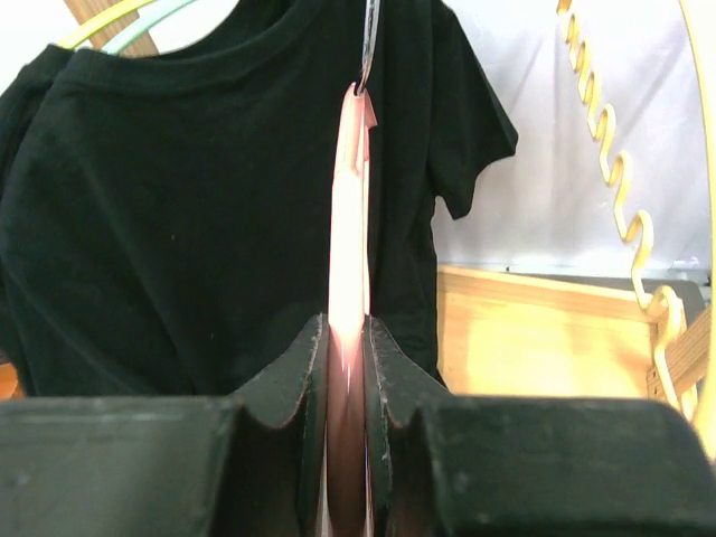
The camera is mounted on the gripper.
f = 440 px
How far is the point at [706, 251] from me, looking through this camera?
0.643 m, roughly.

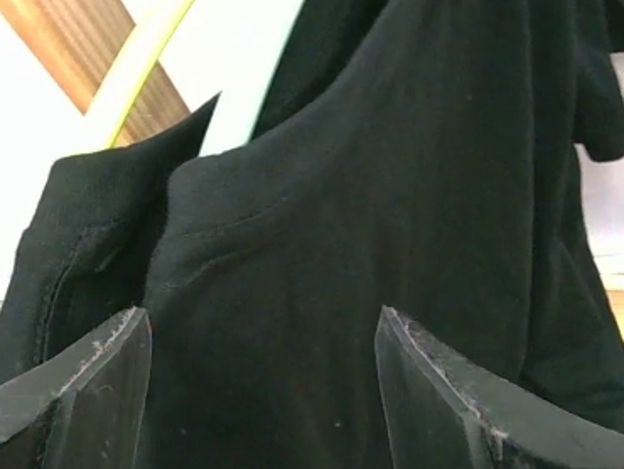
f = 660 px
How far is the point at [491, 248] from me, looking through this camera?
0.303 m, roughly.

